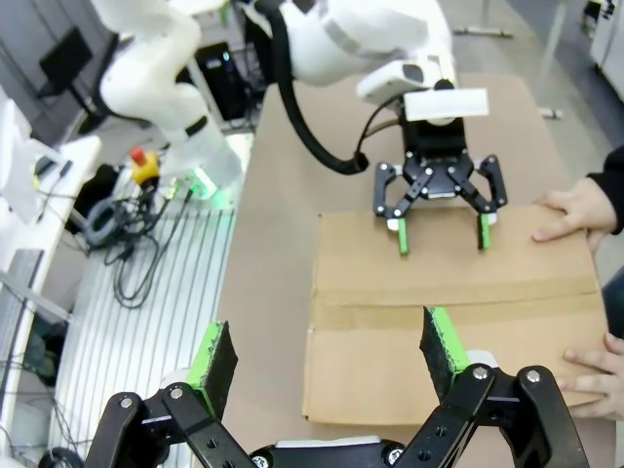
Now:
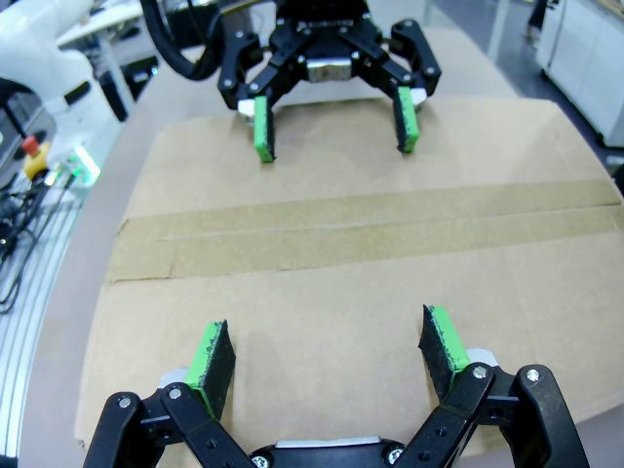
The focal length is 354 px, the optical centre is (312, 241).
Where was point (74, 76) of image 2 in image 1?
[193, 112]
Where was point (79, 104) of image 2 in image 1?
[198, 136]
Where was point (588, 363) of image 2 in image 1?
hidden
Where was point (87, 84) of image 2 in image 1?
[204, 118]
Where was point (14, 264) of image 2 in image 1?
[135, 264]
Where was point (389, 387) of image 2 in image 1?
hidden
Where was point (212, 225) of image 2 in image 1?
[371, 298]
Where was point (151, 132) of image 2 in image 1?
[277, 175]
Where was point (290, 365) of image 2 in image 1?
[414, 374]
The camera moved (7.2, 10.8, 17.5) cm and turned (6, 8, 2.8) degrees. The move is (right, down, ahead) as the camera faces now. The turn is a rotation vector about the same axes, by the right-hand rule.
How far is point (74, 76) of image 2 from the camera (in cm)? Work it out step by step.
In image 1: (193, 112)
Lens distortion: too large to triangulate
Depth by eye ≈ 46.9 cm
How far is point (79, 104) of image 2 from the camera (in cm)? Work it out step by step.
In image 1: (198, 136)
Lens distortion: too large to triangulate
Depth by eye ≈ 50.8 cm
